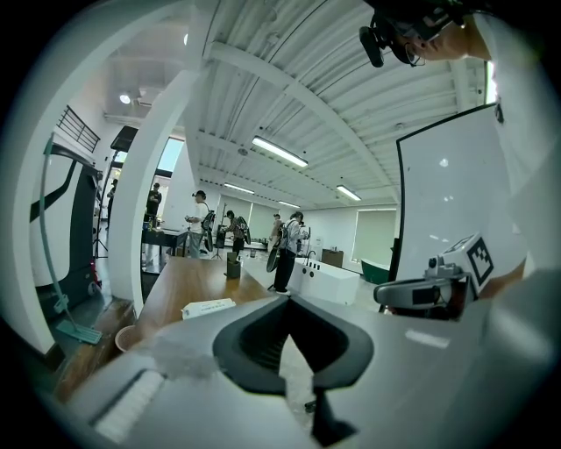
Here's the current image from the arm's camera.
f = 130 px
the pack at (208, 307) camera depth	37.3 centimeters.
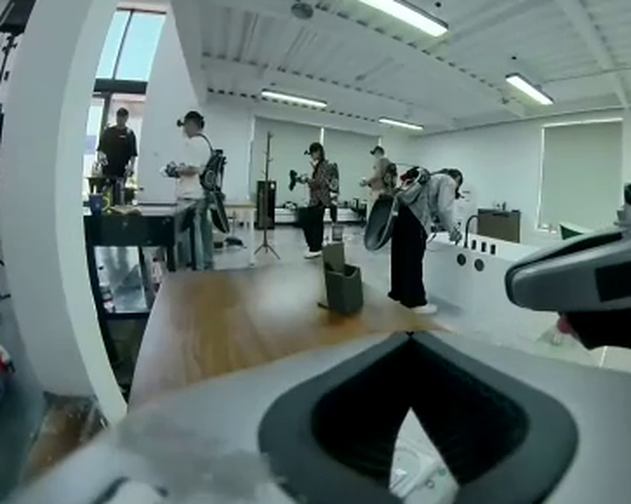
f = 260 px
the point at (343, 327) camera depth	60.0 centimeters.
